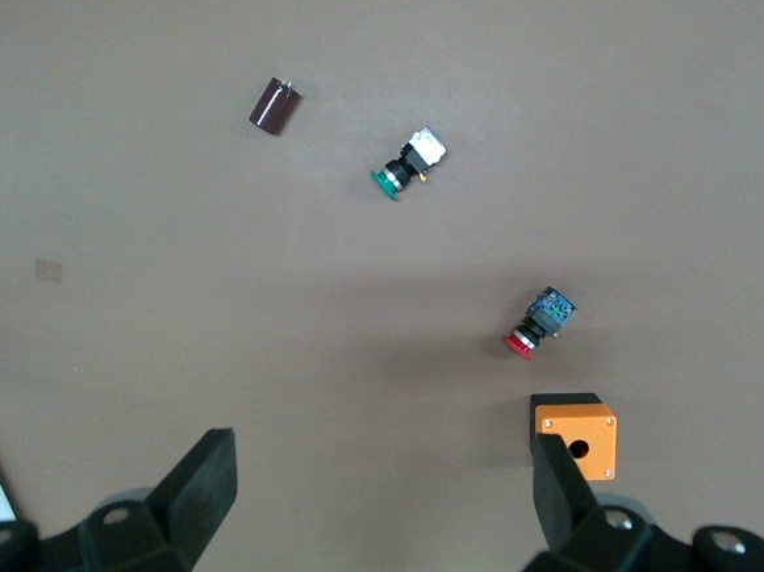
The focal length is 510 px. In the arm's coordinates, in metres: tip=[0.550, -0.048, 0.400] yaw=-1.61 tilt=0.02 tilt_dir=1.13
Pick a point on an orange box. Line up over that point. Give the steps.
Orange box: at (577, 434)
Spot straight below the gripper: (415, 272)
Offset right in the picture ≈ 0.168 m
Offset up in the picture ≈ -0.164 m
Picture right, in the arm's axes = (cos(yaw), sin(yaw)) = (cos(-1.61), sin(-1.61)) = (-0.039, -0.999)
Picture up, in the arm's axes = (-sin(yaw), cos(yaw)) = (0.999, -0.039)
Move = offset right · picture right + offset up · picture up = 0.168 · (-0.039, -0.999) + (-0.164) · (0.999, -0.039) = (-0.170, -0.161) m
New position = tip + move = (0.550, -0.048) + (-0.170, -0.161) = (0.380, -0.209) m
Length of the move = √((-0.170)² + (-0.161)²) = 0.234 m
Lined up to begin with (within 0.02 m)? 0.234 ≥ 0.02, so no
